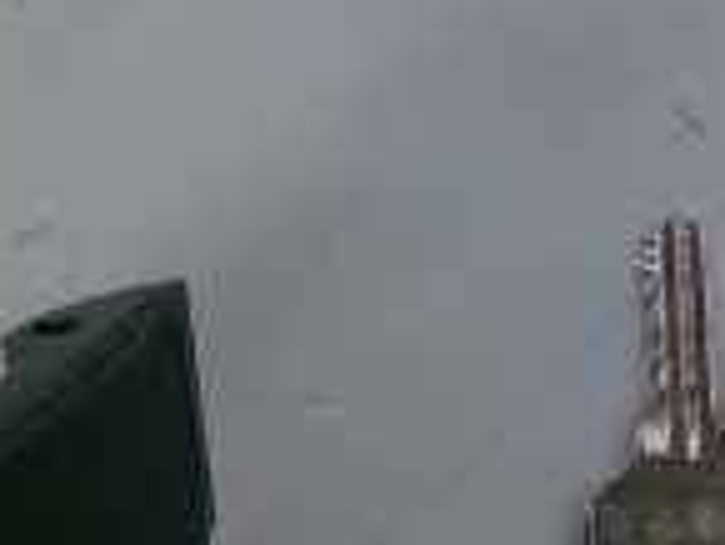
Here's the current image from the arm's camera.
The surface at (487, 342) lies at a distance from the surface at (632, 342) of about 2 cm.
The camera is separated from the surface at (297, 12) by 15 cm.
The depth of the surface at (107, 372) is 9 cm.
Straight-line distance, the surface at (712, 457) to the surface at (297, 12): 8 cm.
